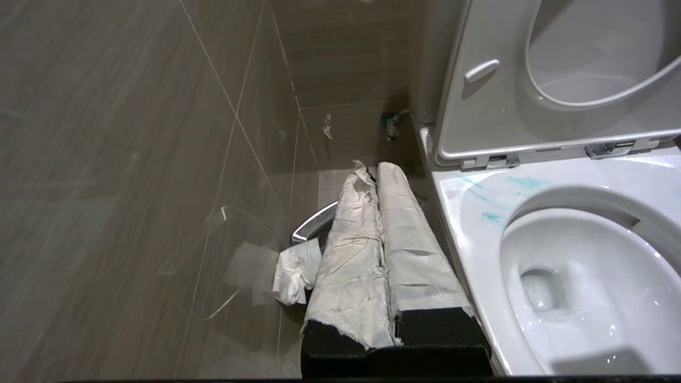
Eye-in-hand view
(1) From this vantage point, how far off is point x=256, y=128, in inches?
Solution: about 22 in
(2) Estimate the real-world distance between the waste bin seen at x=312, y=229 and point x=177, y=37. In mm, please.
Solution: about 447 mm
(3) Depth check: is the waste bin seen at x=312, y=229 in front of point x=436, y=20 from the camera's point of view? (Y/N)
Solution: N
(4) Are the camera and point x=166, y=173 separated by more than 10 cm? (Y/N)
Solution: Y
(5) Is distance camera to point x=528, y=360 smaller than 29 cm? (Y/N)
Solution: N
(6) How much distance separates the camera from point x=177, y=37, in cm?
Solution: about 33 cm
